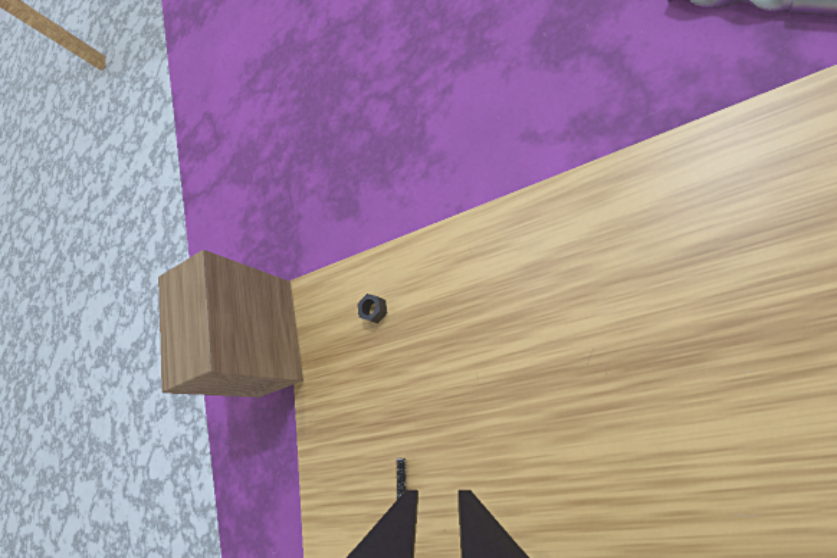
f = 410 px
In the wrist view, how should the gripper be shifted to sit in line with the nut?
Left 0.046 meters, up 0.047 meters.

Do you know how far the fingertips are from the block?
Around 0.161 meters.

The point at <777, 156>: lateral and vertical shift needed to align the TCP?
Right 0.151 meters, up 0.129 meters.

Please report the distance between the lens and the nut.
Around 0.261 meters.

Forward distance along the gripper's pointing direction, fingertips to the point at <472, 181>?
Around 0.130 meters.

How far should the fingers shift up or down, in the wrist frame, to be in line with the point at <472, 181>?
Up 0.123 meters.

